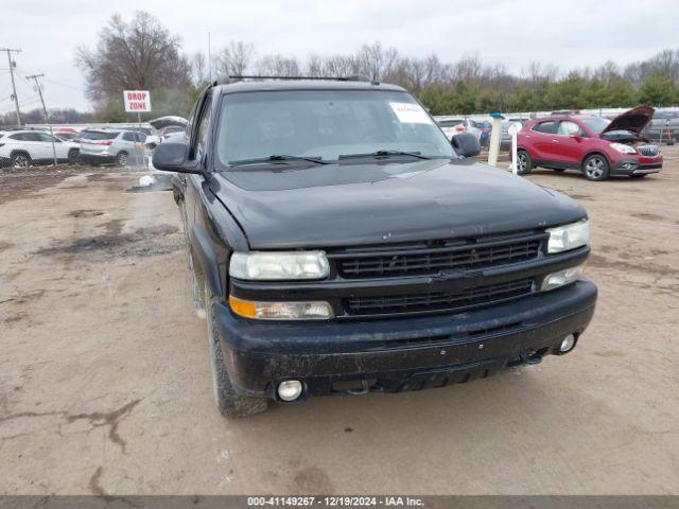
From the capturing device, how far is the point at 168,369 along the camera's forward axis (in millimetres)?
3488

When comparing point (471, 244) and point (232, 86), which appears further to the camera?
point (232, 86)

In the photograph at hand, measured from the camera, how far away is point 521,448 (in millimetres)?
2670

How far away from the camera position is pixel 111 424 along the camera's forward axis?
288 centimetres

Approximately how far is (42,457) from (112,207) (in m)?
8.43

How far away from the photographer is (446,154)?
12.1ft

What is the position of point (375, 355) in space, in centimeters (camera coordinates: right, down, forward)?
(15, 43, 221)

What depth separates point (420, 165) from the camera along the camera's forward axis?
10.7ft

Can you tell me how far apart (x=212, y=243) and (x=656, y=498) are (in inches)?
91.4

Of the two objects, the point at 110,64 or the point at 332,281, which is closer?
the point at 332,281

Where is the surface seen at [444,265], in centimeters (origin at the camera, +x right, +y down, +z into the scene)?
(46, 5, 231)

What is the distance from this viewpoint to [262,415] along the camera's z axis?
296 cm

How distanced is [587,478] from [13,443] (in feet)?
9.39

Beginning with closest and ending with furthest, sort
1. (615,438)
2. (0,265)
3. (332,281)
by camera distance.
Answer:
1. (332,281)
2. (615,438)
3. (0,265)

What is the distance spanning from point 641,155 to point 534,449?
12069mm

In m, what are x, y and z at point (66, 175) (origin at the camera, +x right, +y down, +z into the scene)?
(-9.28, -2.68, 17.78)

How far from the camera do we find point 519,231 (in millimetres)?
2465

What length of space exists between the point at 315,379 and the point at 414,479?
0.72m

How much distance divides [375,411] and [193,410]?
3.41 feet

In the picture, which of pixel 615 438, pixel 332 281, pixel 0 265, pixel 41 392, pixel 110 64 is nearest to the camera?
pixel 332 281

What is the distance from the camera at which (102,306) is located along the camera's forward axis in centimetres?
467

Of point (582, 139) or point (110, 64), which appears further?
point (110, 64)

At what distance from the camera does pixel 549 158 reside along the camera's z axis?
13.6 m
